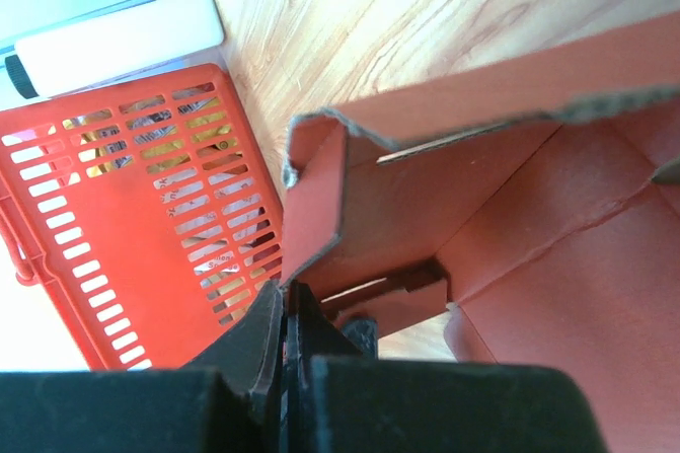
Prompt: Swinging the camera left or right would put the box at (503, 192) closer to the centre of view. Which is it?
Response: right

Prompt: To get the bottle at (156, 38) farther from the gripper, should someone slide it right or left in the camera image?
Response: left

